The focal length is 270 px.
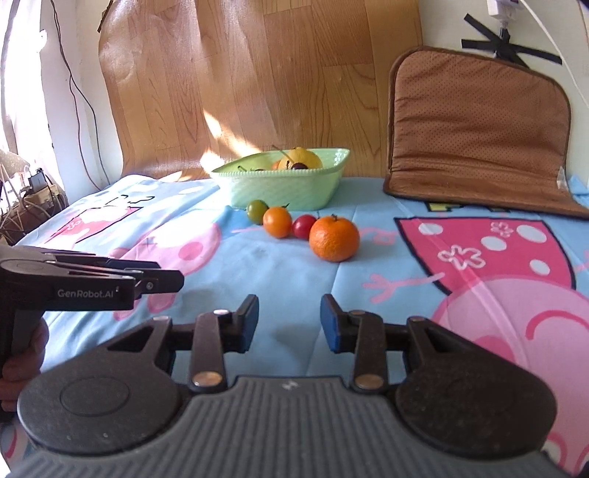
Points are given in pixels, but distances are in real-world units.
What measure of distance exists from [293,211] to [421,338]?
274 millimetres

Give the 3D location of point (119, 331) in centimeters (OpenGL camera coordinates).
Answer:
(-13.0, -7.4, -17.5)

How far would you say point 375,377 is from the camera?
0.057 metres

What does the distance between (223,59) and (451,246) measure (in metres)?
0.512

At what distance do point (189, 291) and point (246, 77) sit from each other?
428 mm

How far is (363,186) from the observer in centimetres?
40.6

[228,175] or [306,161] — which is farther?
[306,161]

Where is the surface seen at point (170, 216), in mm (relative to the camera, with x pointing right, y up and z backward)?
(-168, 28, -371)

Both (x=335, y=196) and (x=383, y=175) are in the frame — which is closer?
(x=335, y=196)

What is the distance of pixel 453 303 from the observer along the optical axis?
0.161m

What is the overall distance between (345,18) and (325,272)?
413mm

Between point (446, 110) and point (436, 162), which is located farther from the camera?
point (436, 162)

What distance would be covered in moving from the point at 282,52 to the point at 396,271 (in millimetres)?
422

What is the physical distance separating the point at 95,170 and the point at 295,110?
67.5cm

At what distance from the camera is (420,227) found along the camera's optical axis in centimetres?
26.4

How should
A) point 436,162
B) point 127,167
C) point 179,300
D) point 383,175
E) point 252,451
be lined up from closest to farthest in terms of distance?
point 252,451
point 179,300
point 436,162
point 383,175
point 127,167

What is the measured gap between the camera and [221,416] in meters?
0.045

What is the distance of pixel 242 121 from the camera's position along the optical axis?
1.705 ft

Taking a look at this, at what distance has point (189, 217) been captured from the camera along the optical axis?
357 mm

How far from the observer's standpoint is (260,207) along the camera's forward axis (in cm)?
30.5

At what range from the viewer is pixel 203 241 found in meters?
0.290

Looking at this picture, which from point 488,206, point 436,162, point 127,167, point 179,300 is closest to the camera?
point 179,300

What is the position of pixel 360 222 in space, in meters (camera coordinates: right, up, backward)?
(0.079, 0.015, -0.291)
